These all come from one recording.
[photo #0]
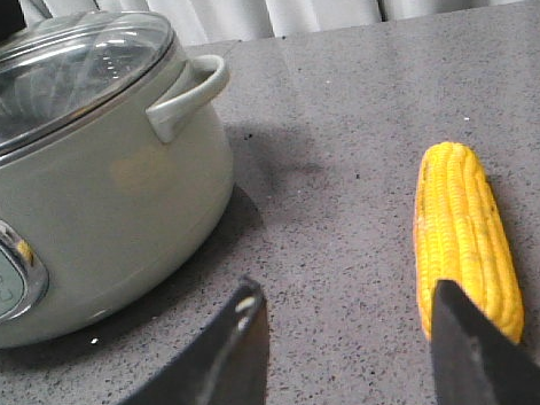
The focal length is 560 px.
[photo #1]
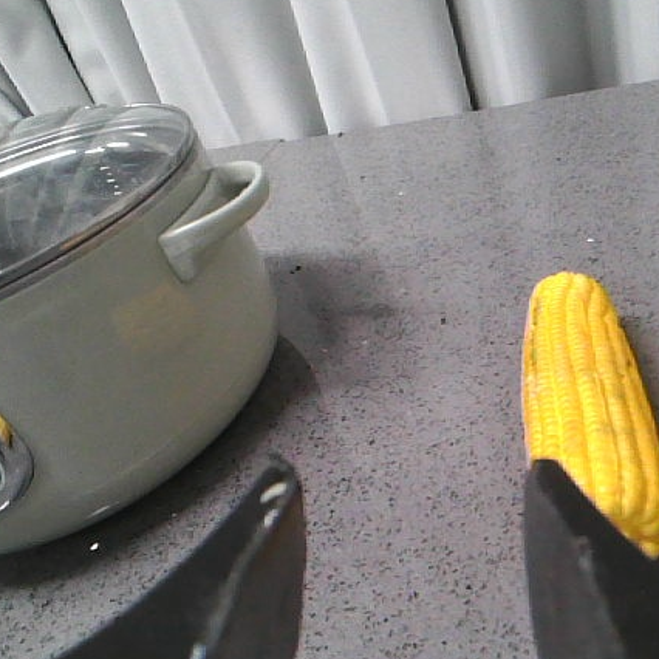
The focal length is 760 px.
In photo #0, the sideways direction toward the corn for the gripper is right.
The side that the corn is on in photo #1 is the right.
